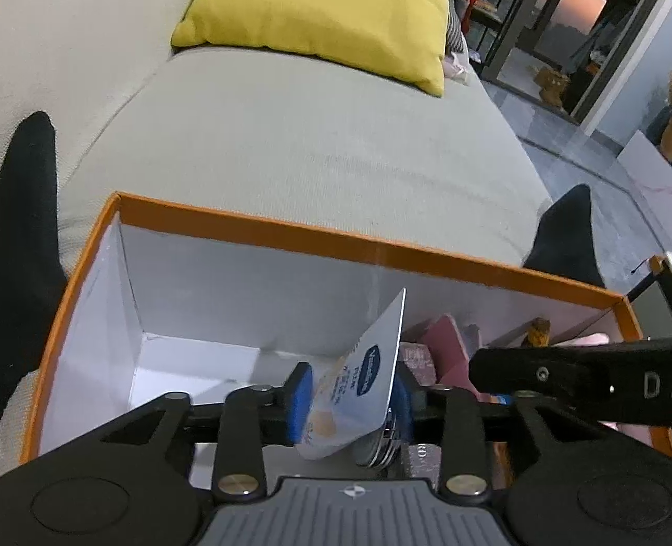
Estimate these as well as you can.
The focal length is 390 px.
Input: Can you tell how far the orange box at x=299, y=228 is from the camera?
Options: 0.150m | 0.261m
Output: 0.150m
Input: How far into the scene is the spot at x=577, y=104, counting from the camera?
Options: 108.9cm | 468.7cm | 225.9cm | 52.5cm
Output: 225.9cm
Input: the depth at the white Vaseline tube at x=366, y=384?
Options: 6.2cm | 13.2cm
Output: 13.2cm
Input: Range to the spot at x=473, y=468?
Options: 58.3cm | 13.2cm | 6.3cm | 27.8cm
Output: 6.3cm
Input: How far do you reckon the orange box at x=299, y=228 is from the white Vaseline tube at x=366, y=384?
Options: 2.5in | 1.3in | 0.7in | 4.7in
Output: 2.5in
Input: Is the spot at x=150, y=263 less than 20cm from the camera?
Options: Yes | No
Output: Yes
